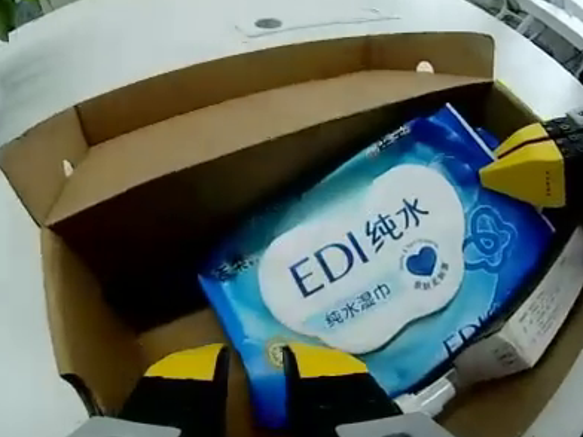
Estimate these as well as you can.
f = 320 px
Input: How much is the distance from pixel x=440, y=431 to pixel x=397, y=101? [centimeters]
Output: 14.8 centimeters
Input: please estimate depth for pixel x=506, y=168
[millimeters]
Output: 124 millimeters
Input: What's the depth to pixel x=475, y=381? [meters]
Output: 0.134 meters
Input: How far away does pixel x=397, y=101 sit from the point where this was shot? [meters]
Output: 0.151 meters
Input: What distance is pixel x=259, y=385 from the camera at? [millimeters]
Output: 130 millimeters
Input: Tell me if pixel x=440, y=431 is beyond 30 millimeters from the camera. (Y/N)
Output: Y
